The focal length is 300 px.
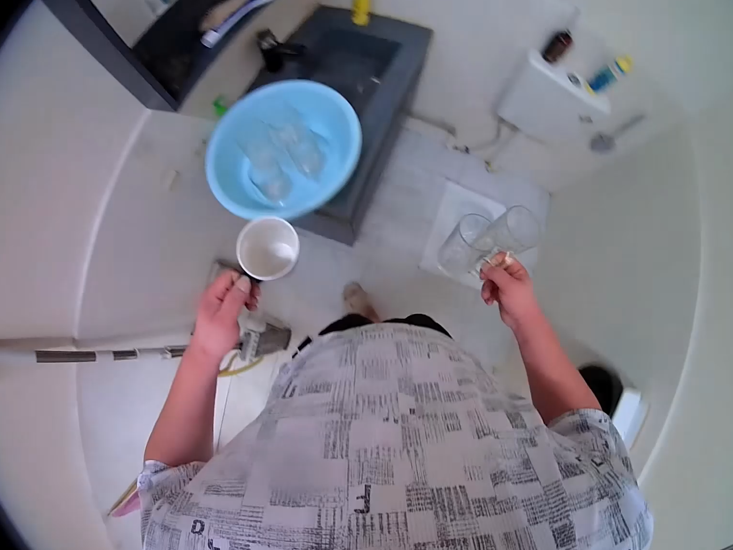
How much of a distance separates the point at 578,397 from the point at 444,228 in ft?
4.461

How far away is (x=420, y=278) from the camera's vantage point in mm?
1587

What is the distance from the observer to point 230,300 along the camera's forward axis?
354mm

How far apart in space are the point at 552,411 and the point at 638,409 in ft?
1.767

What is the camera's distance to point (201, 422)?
1.123ft

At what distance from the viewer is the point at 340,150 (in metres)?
0.651

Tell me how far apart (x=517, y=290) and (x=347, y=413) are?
335mm

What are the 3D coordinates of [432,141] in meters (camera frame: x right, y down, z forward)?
(0.368, -0.773, 1.554)

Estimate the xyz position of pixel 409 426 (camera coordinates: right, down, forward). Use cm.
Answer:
(3.7, 13.8, 24.3)

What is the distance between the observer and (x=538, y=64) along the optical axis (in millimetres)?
672

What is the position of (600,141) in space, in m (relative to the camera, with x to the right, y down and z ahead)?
(1.022, -0.607, 0.906)

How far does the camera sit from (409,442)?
0.225 meters

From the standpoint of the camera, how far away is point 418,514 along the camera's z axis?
15.6 centimetres

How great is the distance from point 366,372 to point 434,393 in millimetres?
80

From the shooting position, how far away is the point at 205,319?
0.339m

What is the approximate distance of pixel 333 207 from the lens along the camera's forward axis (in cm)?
85.9
